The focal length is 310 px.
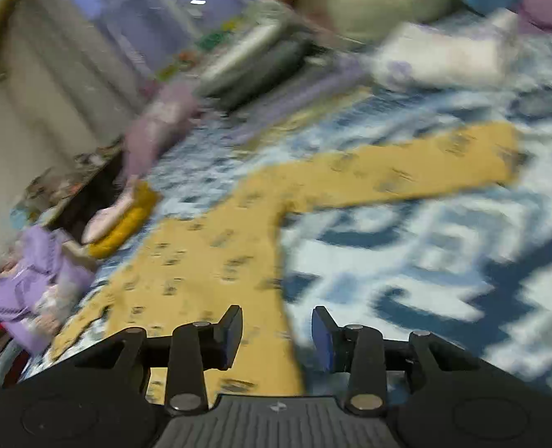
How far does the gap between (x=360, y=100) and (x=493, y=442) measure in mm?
478

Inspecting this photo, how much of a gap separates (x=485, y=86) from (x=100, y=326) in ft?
1.936

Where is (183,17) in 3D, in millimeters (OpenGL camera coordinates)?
(-543, 1235, -1481)

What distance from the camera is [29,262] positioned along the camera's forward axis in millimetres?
520

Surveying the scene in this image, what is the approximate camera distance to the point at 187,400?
56mm

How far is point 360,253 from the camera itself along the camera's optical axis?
8.23 inches

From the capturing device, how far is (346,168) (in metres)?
0.301

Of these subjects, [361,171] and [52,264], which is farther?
[52,264]

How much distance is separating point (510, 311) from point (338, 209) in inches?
6.61

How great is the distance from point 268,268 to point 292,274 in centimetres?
2.6

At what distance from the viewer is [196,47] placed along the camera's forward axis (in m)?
1.550

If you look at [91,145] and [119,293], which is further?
[91,145]

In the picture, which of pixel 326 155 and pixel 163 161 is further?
pixel 163 161

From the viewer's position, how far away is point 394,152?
0.898ft

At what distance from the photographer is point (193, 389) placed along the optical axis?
0.060 metres

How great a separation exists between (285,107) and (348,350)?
18.00 inches

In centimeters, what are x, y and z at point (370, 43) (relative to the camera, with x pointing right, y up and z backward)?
(27.2, 52.8, -75.8)

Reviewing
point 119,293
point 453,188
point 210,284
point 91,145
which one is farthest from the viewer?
point 91,145

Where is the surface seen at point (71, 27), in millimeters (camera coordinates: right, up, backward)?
(-1318, 1303, -1370)

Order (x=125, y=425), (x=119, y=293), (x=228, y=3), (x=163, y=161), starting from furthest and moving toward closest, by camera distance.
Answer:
1. (x=228, y=3)
2. (x=163, y=161)
3. (x=119, y=293)
4. (x=125, y=425)

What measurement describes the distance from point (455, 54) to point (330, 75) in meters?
0.211

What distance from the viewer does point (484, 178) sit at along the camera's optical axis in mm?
182

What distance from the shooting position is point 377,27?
2.272 feet
